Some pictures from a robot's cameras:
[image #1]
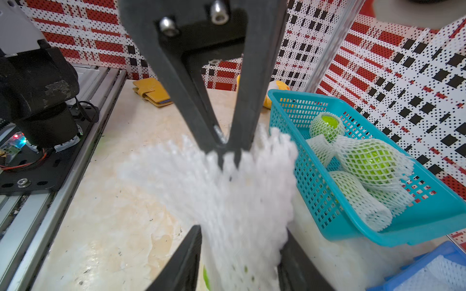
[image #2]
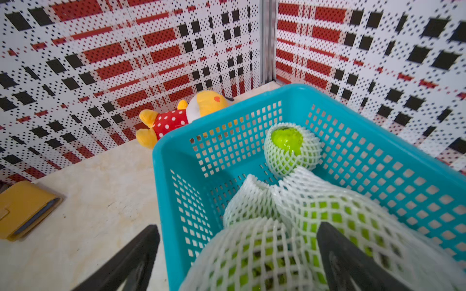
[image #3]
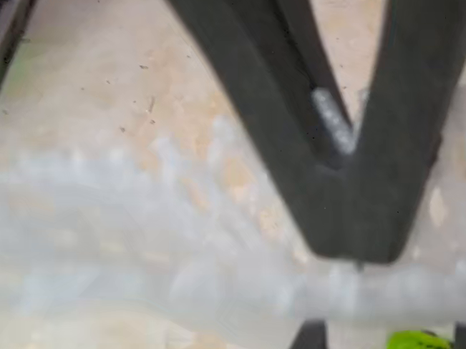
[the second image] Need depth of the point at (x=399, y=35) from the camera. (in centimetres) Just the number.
25.7
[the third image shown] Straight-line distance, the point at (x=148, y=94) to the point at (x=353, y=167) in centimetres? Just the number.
29.0
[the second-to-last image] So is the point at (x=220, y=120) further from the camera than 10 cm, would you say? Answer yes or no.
Yes.
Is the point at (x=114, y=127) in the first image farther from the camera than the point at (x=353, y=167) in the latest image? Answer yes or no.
Yes.
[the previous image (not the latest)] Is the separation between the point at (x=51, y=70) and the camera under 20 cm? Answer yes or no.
No.
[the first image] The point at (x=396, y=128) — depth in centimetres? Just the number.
48.6
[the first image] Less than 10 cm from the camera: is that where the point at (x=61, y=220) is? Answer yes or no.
No.
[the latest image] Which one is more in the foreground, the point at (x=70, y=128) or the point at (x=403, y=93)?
point at (x=403, y=93)
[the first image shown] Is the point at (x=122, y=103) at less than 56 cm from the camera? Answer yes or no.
Yes.
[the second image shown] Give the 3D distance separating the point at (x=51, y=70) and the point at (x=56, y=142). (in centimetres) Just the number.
16.0
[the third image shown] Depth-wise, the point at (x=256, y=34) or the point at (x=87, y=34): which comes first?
point at (x=256, y=34)
